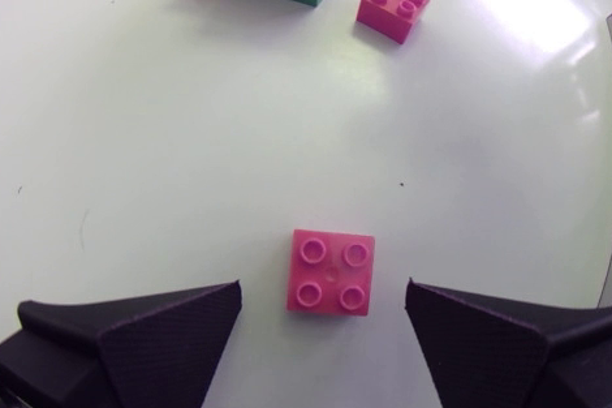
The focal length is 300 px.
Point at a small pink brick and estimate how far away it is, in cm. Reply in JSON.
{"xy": [332, 273], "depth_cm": 10.8}
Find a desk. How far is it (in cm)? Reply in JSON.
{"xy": [180, 157], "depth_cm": 12.9}
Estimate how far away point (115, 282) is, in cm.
11.9
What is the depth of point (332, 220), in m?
0.13
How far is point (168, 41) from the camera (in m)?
0.14
